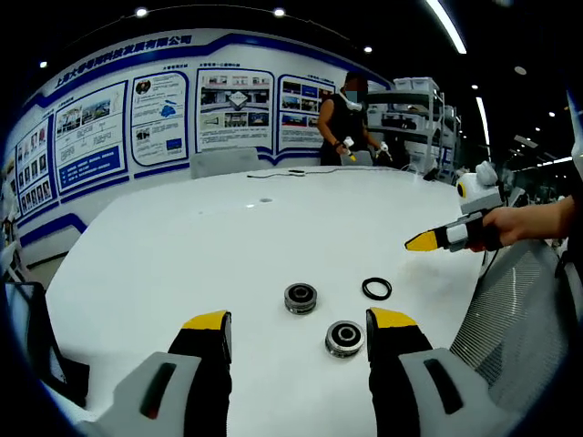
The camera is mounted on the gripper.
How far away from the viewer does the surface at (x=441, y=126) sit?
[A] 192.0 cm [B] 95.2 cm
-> [A]
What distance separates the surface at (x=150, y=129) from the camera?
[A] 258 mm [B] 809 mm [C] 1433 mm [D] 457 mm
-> [C]
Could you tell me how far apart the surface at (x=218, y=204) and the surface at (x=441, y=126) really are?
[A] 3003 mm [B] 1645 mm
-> [A]
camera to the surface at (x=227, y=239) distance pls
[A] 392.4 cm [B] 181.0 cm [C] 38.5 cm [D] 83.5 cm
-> [C]
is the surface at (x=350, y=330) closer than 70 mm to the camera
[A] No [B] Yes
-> [A]
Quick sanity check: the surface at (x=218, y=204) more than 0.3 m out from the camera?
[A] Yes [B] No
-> [A]
